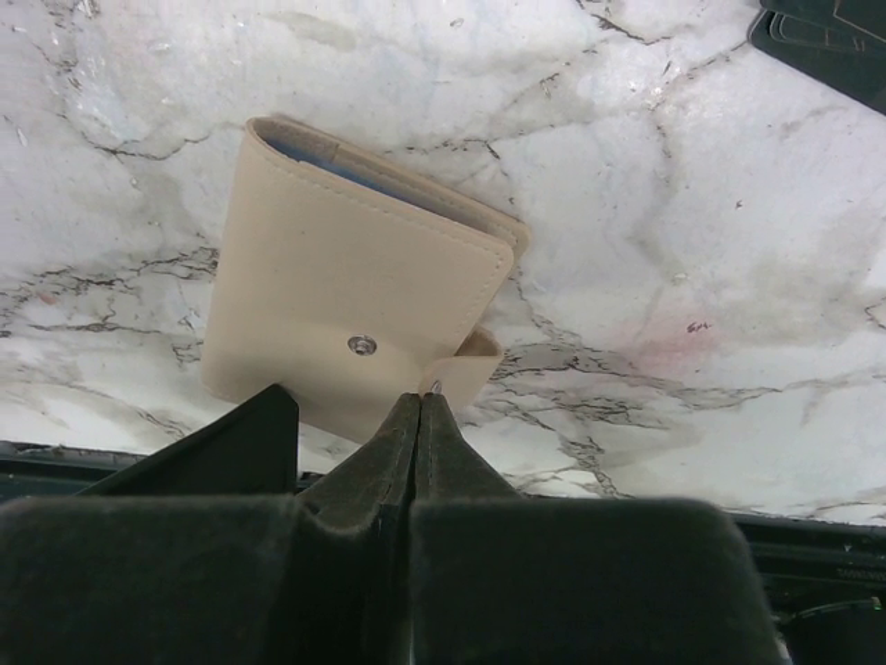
Edge to edge, the tan card holder near (x=362, y=270) spans 0.086 m.
From the lens, the tan card holder near (x=362, y=270) is about 0.150 m away.
